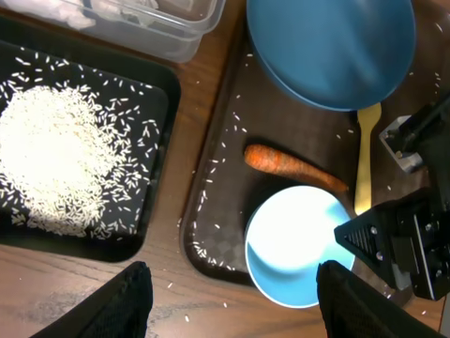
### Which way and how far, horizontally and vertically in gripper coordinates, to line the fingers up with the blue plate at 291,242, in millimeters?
right by 66, down by 151

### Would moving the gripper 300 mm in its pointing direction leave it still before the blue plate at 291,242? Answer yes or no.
no

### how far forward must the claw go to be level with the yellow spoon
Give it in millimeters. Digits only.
290

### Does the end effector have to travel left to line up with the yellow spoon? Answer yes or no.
no

